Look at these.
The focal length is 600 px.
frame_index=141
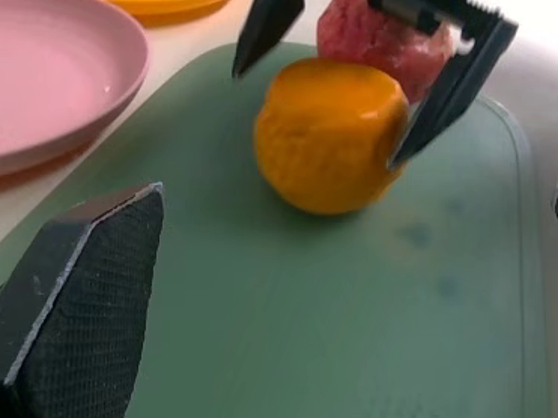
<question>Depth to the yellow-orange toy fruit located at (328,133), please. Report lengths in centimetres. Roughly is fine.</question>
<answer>23</answer>
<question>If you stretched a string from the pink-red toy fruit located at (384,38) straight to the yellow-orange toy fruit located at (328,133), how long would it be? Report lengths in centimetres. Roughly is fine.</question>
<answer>9</answer>
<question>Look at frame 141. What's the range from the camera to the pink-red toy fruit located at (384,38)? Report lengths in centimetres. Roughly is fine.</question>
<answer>29</answer>
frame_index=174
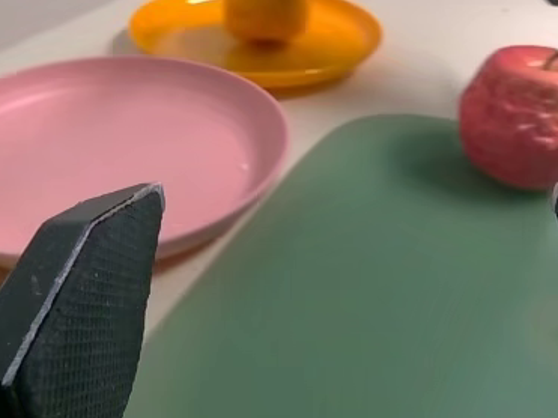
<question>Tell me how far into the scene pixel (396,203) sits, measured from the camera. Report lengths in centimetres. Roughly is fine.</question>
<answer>30</answer>
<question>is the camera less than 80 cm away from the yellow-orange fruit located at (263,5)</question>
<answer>yes</answer>
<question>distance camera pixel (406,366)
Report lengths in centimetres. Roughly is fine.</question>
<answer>22</answer>
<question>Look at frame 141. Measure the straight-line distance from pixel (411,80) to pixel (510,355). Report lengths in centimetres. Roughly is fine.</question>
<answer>15</answer>
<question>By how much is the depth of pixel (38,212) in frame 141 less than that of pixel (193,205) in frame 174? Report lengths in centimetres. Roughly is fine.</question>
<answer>4</answer>
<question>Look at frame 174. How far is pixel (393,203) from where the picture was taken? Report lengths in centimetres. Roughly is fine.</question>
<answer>30</answer>
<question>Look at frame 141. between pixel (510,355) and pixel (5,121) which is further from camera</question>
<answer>pixel (5,121)</answer>
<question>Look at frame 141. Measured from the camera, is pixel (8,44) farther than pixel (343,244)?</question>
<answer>yes</answer>
